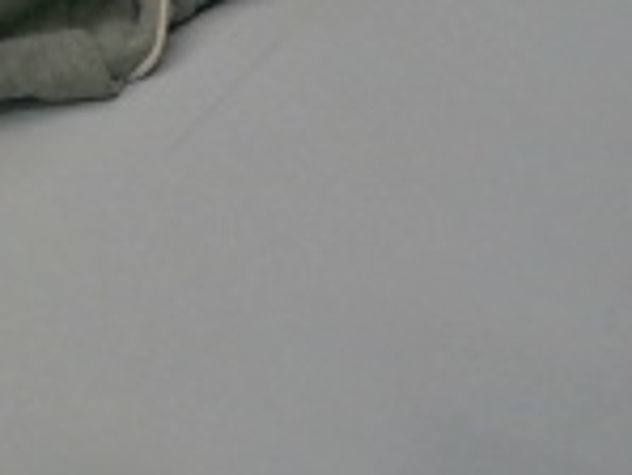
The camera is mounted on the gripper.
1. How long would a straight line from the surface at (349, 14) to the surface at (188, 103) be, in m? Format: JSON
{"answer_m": 0.074}
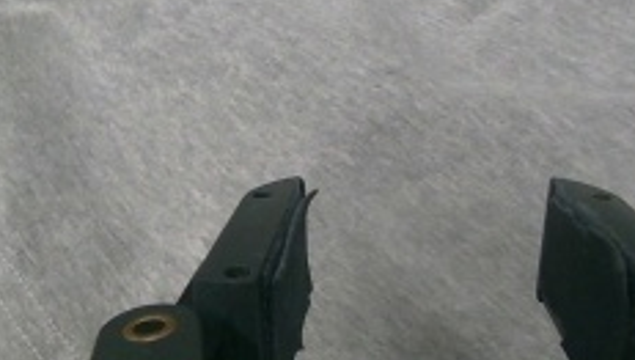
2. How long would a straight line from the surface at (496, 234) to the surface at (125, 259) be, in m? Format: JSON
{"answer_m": 0.098}
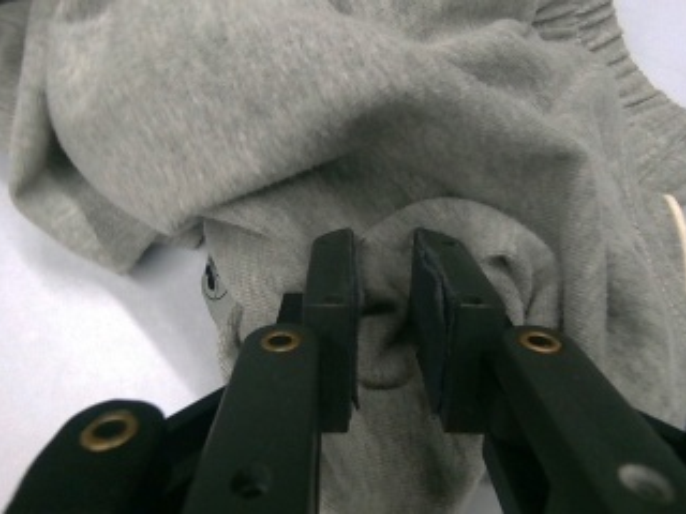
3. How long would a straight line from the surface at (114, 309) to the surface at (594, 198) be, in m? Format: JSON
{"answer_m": 0.137}
